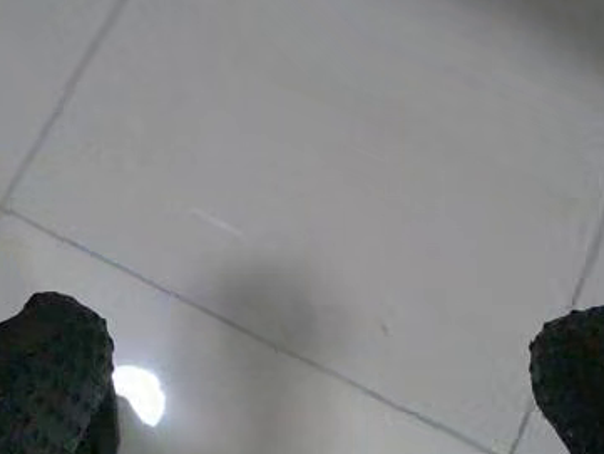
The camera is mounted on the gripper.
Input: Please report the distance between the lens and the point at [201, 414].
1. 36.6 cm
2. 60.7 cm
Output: 2
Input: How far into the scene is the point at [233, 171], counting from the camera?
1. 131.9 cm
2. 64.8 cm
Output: 2
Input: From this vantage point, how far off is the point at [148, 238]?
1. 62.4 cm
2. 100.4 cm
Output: 1
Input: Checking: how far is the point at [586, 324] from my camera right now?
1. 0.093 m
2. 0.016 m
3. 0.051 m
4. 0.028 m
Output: 1
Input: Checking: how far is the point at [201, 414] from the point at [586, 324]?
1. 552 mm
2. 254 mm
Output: 1
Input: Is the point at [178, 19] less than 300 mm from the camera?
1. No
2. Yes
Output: 1
